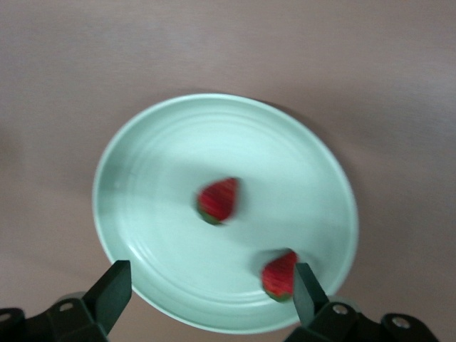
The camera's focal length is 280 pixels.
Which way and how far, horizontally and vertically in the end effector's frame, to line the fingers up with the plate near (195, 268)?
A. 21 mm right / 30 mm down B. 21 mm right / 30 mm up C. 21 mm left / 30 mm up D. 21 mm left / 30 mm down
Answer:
D.
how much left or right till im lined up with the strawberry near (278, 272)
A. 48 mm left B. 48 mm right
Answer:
B.
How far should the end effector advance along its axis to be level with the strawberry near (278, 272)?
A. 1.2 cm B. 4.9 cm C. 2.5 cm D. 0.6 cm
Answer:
B.
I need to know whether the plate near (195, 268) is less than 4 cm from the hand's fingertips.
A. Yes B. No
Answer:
B.
